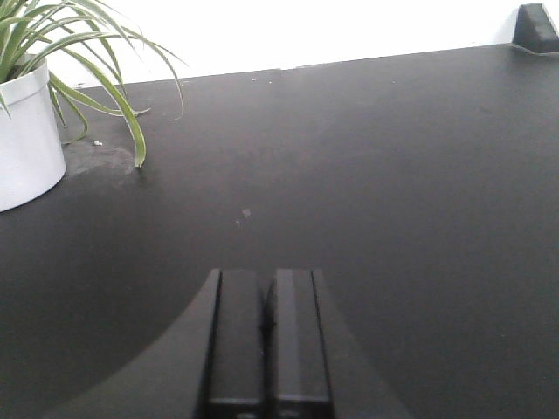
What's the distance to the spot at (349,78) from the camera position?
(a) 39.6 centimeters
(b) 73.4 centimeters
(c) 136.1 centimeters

(b)

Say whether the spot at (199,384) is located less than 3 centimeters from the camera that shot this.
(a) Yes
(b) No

(b)

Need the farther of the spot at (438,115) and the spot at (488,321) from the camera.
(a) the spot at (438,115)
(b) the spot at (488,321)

(a)

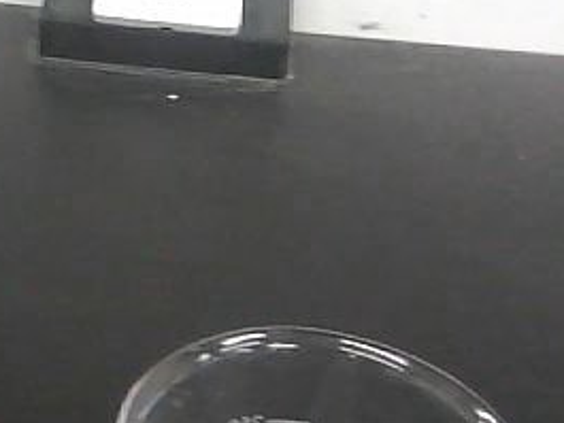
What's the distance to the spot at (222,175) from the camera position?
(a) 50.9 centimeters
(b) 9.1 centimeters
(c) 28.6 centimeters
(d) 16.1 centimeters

(a)

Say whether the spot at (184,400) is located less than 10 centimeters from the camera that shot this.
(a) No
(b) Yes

(a)

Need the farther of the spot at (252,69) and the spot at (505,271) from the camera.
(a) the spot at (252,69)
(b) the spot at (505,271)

(a)

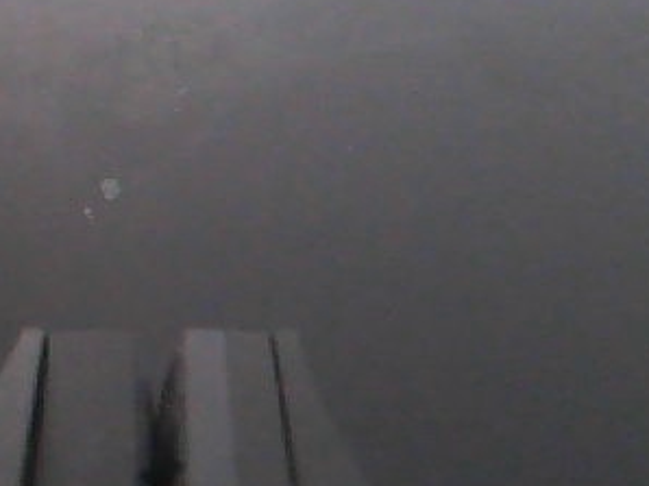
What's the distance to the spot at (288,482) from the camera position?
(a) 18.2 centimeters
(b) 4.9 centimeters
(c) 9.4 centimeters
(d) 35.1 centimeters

(c)

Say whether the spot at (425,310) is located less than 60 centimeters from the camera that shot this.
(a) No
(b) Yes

(b)

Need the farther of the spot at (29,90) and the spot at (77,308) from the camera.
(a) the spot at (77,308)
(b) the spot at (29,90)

(b)

